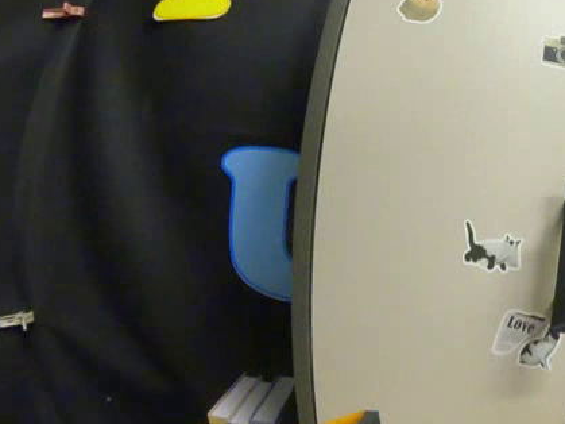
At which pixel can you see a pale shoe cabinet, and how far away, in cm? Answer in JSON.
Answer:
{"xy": [460, 195], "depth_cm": 31.6}

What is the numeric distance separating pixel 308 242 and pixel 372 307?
79mm

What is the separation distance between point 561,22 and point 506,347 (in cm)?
32.2

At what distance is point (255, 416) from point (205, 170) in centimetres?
49.7

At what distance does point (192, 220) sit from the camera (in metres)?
0.85

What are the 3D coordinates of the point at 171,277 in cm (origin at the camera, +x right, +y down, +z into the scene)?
(-23.7, 14.1, 87.1)

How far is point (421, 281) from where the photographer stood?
33.0cm

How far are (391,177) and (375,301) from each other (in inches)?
4.46

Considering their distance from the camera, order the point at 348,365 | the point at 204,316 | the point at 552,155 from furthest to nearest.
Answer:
the point at 204,316, the point at 348,365, the point at 552,155

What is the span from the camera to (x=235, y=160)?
815 millimetres

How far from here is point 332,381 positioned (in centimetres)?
36.1

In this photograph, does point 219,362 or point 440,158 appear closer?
point 440,158

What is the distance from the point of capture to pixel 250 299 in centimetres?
82.4

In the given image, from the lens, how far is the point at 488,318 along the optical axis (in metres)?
0.31

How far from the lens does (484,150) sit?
0.31 m

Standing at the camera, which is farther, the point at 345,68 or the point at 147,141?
the point at 147,141

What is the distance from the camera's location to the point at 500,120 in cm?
30.2

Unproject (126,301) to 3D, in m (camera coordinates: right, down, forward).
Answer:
(-0.369, 0.206, 0.912)
